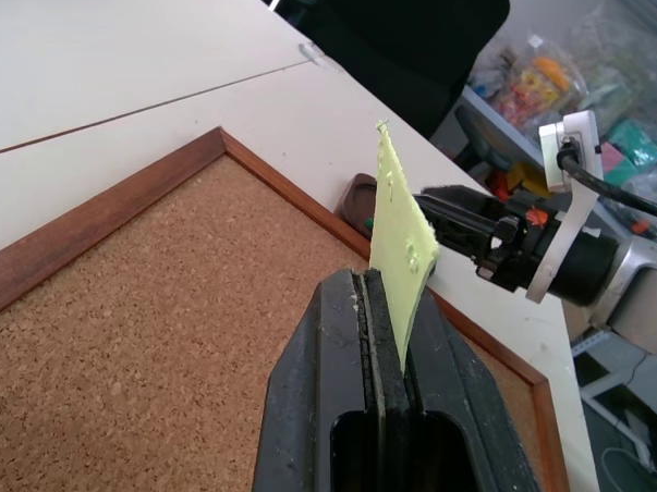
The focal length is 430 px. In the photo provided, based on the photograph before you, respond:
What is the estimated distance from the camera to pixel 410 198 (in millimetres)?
72

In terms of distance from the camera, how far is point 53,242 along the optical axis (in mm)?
165

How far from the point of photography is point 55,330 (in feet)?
0.48

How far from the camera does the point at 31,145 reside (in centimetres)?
20.3

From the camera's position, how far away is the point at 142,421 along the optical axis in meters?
0.14

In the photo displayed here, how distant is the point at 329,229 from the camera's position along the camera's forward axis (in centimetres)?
28.8

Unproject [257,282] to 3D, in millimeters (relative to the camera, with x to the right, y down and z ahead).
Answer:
(-36, 18, 217)

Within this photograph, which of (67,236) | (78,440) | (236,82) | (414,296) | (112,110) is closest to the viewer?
(414,296)

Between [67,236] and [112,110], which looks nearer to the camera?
[67,236]

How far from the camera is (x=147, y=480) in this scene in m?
0.13

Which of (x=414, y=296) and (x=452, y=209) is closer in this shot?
(x=414, y=296)

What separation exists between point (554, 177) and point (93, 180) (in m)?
0.25

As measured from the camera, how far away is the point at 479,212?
29.0cm

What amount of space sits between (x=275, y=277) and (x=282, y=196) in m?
0.08

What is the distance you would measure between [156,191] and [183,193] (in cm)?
1.7

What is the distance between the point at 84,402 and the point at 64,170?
4.73 inches

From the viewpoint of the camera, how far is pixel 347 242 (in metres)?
0.29

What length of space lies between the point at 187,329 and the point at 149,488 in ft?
0.20

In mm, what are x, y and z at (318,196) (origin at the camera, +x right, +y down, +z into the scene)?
(-7, -38, 326)

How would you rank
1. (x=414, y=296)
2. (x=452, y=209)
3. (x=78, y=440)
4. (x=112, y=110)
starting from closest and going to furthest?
1. (x=414, y=296)
2. (x=78, y=440)
3. (x=112, y=110)
4. (x=452, y=209)

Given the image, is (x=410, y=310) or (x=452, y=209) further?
(x=452, y=209)

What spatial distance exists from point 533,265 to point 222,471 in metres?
0.21

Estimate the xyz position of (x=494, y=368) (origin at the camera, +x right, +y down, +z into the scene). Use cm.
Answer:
(11.5, 8.5, 29.7)
